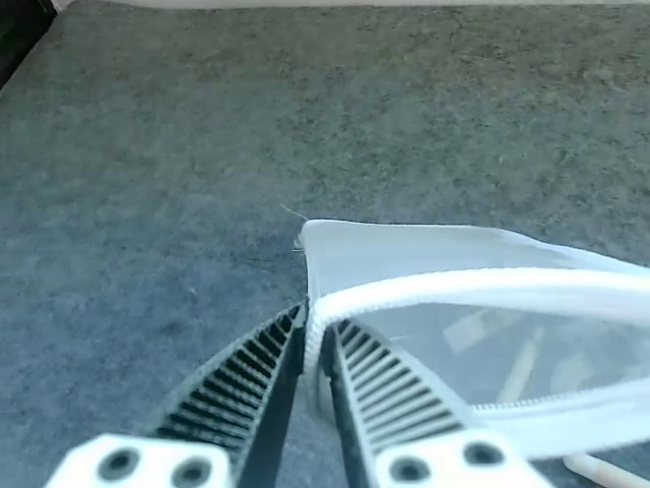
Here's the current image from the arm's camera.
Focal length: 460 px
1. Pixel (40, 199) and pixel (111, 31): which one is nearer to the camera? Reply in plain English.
Pixel (40, 199) is nearer the lens.
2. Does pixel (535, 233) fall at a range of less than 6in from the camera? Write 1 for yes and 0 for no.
0
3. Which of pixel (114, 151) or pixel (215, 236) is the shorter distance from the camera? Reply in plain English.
I'd say pixel (215, 236).
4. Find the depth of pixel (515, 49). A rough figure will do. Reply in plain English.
17in, roughly.
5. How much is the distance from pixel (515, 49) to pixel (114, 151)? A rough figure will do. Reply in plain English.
approx 15in
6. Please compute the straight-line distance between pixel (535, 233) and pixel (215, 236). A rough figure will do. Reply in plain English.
They're about 9in apart.
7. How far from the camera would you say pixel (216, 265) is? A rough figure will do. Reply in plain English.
The depth is 14in.
